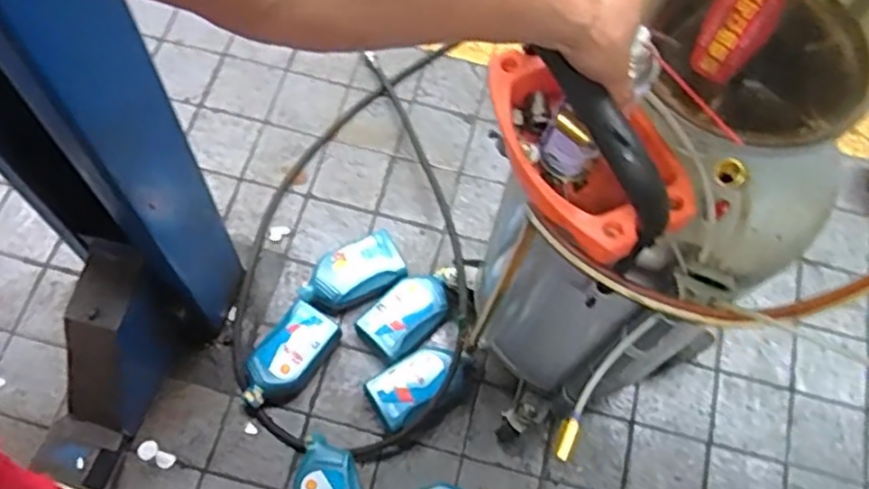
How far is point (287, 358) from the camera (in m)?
1.331
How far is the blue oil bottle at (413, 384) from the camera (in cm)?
138.5
